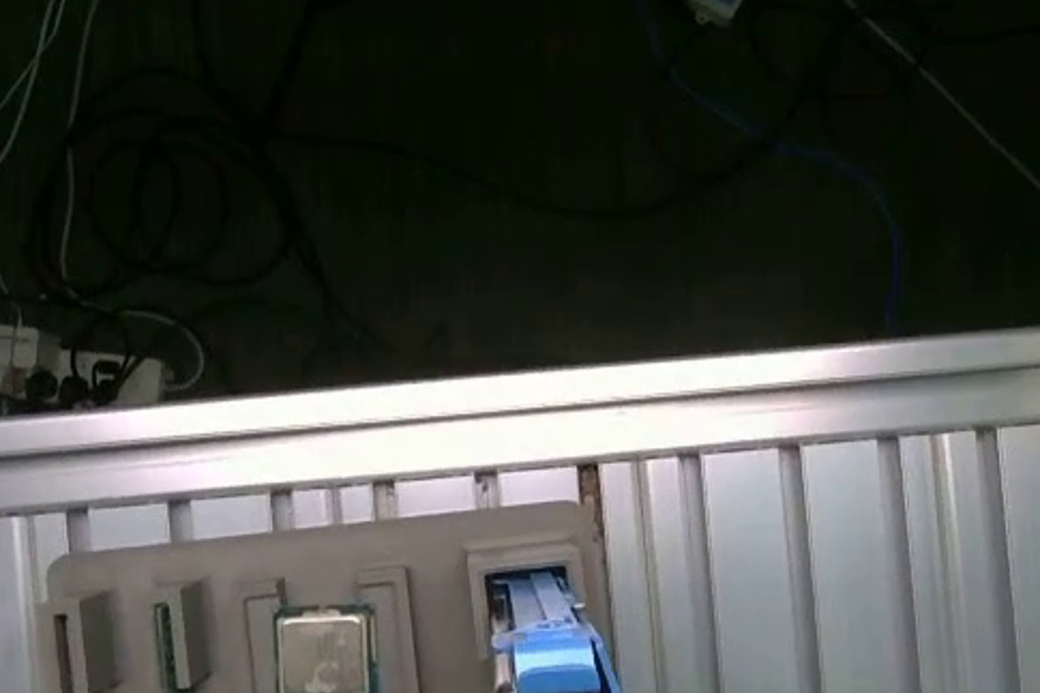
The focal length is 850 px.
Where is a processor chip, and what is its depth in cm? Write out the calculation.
Position in the image: (324, 651)
Edge pixels: (277, 659), (371, 655)
Apparent span = √((371 - 277)² + (659 - 655)²) = 94 px
True span ≈ 3.4 cm
Distance = focal length × true span / apparent span = 850 × 3.4 / 94 = 30.7 cm
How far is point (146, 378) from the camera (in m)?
1.126
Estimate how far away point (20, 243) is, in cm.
114.2
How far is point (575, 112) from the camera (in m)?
1.143
